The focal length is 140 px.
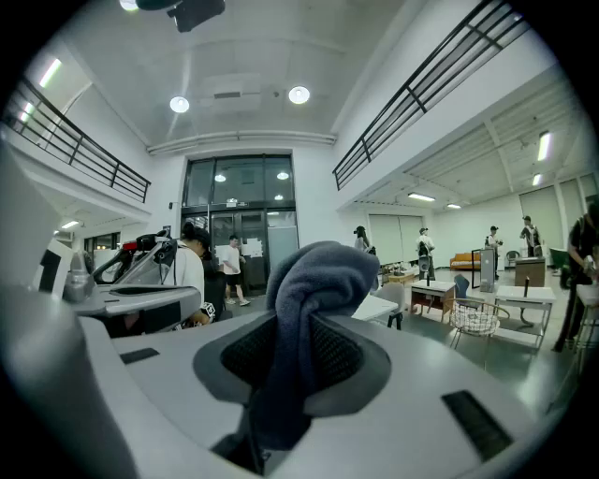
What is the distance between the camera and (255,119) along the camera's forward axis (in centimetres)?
319.5

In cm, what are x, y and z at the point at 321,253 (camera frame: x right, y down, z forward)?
(1.9, 0.8, 10.5)

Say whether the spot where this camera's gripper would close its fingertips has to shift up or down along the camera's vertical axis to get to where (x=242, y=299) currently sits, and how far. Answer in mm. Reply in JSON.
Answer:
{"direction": "down", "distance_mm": 1440}

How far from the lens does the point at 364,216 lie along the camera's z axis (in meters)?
4.272

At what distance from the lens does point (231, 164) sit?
4034mm

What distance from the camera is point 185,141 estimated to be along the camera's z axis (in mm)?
3101

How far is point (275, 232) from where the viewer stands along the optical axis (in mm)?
4075

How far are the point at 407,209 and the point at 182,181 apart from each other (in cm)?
809.4

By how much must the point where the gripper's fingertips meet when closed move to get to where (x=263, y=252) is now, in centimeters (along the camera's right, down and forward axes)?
(-90.3, 23.8, 383.4)

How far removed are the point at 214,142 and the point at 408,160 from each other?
5.025 m

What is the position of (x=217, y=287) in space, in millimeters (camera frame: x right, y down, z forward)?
(-695, 409, 1141)

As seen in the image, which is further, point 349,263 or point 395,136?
point 395,136

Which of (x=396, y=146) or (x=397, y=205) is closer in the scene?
(x=396, y=146)

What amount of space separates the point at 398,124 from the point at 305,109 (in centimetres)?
257.0

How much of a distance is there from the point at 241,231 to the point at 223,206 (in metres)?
0.922

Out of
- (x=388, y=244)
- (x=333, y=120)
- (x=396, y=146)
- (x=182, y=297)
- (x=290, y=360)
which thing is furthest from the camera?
(x=388, y=244)

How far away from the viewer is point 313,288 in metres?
0.096

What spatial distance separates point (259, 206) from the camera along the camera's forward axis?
3.956m

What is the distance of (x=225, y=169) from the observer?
397.9 cm

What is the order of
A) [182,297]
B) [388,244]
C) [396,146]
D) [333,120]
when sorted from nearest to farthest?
[182,297] → [396,146] → [333,120] → [388,244]

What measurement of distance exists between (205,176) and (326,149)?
409.4cm

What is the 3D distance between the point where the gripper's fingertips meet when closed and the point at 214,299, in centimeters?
129.2

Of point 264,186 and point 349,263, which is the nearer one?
point 349,263

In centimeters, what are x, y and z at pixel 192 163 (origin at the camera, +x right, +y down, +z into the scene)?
(-347.9, -265.5, 379.1)

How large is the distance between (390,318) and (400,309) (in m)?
0.169

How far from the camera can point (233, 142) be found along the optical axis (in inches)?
146.62

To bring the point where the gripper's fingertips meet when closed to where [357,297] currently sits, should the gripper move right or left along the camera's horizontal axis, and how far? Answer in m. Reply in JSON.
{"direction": "right", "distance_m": 0.055}
